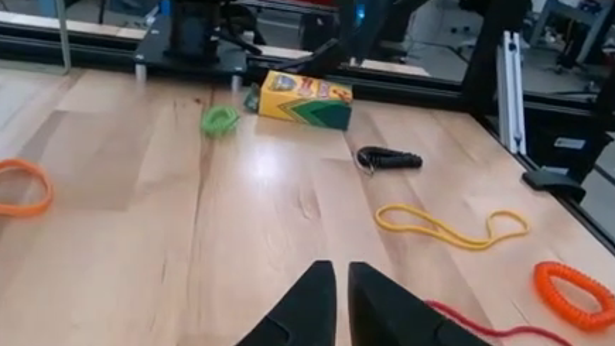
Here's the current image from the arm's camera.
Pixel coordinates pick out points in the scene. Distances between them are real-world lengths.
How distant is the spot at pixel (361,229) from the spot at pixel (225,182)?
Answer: 4.5 in
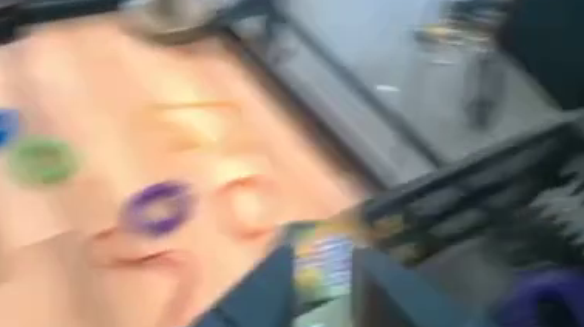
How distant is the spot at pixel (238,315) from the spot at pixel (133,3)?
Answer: 24.0 in
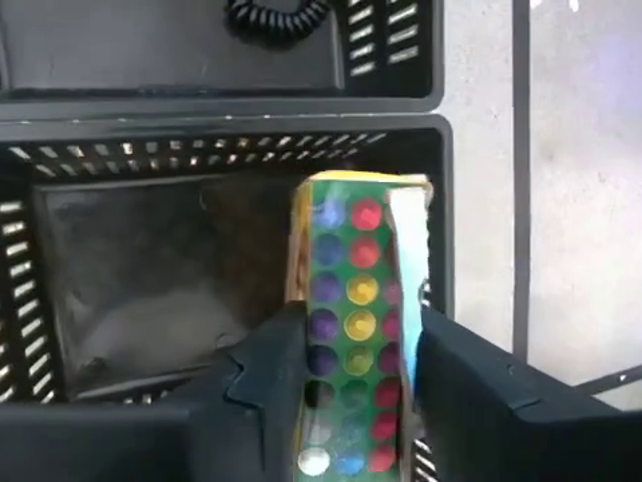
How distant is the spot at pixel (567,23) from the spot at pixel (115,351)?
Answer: 69.4 in
